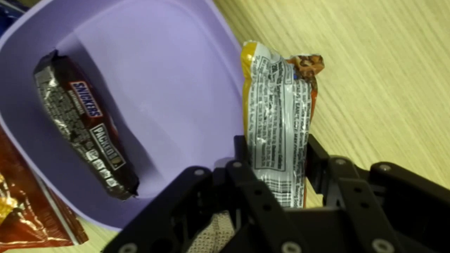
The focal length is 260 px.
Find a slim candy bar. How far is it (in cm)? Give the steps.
Location: (72, 103)
Edges: (42, 58), (133, 194)
Apparent size = √((133 − 42)² + (194 − 58)²) = 164 px
True size ≈ 12.1 cm
Depth = focal length × true size / apparent size = 260 × 12.1 / 164 = 19.2 cm
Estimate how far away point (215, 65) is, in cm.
20.4
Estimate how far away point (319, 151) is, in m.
0.140
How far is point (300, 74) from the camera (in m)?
0.152
